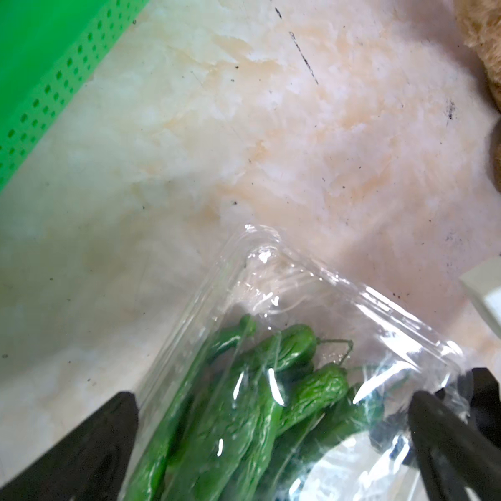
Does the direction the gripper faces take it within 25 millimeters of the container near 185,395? No.
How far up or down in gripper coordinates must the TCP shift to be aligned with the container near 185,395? 3.1 centimeters down.
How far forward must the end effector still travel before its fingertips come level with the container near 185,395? About 2.7 centimeters.
